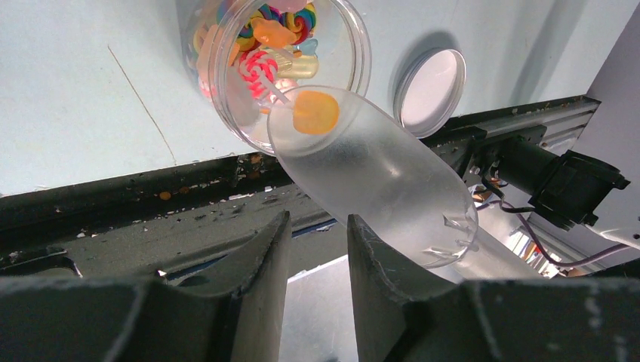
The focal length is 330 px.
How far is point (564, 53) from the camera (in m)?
0.433
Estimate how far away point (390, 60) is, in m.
0.264
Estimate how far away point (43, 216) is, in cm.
18.8
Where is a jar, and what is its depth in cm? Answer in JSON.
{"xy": [216, 47], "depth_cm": 14.1}
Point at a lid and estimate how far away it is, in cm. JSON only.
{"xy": [432, 84], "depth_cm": 30.5}
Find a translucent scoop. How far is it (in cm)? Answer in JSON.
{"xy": [367, 171], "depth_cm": 16.6}
